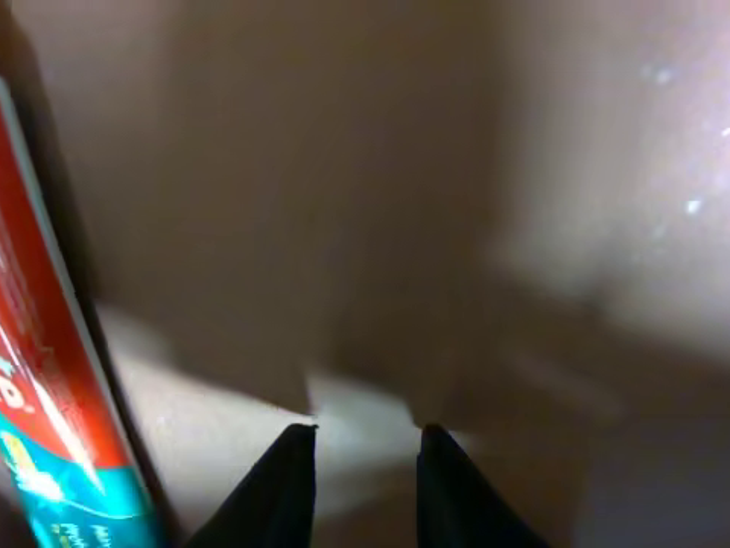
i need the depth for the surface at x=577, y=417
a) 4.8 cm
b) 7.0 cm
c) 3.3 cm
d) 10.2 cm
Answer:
d
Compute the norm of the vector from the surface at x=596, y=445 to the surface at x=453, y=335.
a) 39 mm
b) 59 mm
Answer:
a
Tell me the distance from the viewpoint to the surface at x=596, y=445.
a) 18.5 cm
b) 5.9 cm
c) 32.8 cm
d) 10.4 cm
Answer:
d
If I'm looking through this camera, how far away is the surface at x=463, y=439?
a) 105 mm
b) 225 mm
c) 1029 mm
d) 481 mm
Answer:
a
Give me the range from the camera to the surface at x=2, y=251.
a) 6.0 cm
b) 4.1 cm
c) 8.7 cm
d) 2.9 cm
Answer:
c
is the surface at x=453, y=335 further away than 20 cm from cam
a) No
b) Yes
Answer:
a
